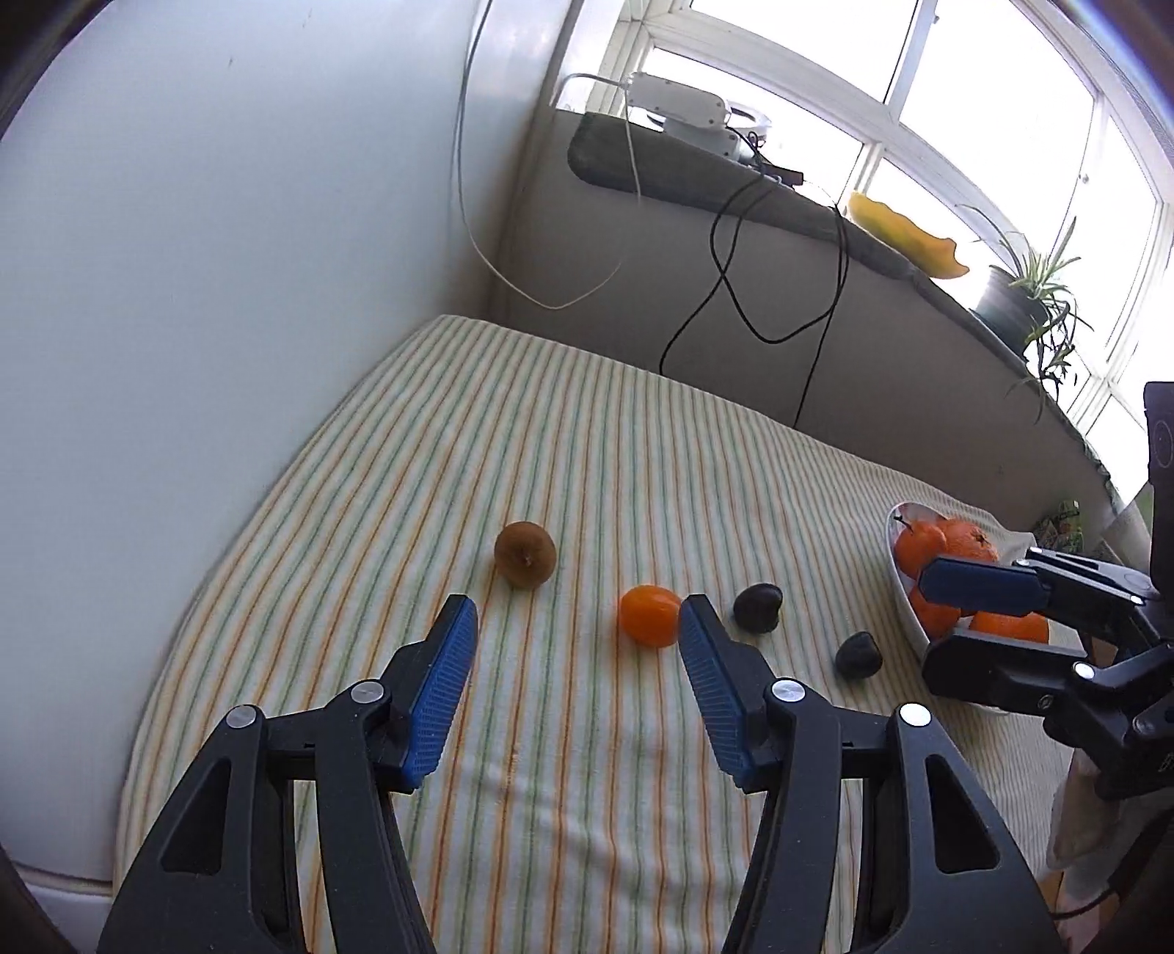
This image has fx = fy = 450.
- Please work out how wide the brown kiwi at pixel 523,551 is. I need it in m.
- 0.025 m
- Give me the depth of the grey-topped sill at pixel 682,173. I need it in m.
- 0.381 m
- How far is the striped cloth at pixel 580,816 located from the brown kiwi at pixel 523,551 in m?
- 0.105 m
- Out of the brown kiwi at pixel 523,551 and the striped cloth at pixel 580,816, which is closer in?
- the striped cloth
